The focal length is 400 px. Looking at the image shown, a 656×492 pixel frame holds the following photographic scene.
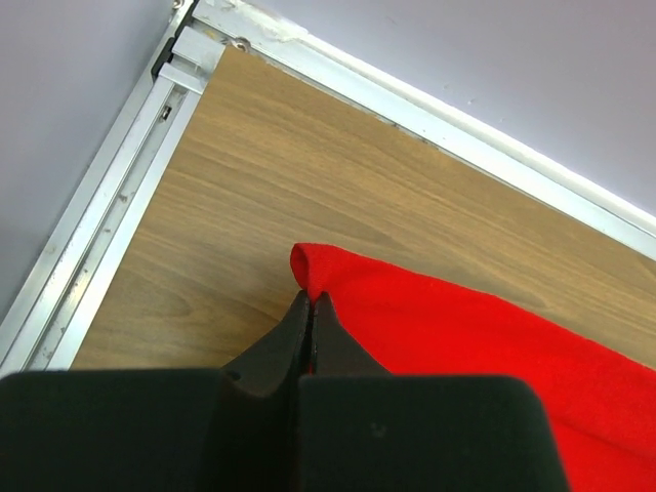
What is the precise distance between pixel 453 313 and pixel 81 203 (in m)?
0.218

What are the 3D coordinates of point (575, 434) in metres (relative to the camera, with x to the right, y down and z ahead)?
(0.149, 0.112, 0.242)

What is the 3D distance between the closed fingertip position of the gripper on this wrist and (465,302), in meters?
0.092

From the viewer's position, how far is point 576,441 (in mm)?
242

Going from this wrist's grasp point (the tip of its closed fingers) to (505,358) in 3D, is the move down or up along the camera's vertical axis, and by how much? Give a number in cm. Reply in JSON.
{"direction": "down", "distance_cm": 4.0}

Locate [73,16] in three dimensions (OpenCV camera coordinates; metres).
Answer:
(-0.114, -0.103, 0.175)

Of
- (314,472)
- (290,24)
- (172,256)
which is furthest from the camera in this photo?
(290,24)

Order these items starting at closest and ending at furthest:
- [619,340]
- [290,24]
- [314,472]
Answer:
1. [314,472]
2. [290,24]
3. [619,340]

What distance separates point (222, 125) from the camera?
235 millimetres

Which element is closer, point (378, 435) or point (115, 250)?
point (378, 435)

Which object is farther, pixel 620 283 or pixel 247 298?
pixel 620 283

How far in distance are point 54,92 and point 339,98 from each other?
0.163m

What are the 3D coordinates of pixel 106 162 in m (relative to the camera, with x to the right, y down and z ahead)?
(-0.135, -0.053, 0.239)

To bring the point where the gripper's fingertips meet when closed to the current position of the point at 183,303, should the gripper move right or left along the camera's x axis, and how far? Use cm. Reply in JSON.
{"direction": "left", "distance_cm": 7.2}

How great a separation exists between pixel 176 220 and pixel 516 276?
22.5cm

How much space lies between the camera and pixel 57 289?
218mm

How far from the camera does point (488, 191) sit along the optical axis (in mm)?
283

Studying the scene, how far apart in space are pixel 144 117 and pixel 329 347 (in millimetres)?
218

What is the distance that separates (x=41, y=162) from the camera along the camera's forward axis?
19.6cm

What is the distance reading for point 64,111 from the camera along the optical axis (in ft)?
0.646

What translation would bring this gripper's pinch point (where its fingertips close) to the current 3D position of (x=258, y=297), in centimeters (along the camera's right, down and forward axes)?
(-3.4, 0.8, 7.6)

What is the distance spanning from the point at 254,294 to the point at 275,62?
15.7cm

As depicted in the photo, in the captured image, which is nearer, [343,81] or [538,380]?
[538,380]

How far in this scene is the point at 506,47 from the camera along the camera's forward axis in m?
0.233

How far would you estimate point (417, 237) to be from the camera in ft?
0.856

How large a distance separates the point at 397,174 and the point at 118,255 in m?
0.175

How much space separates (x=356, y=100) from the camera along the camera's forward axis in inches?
10.75
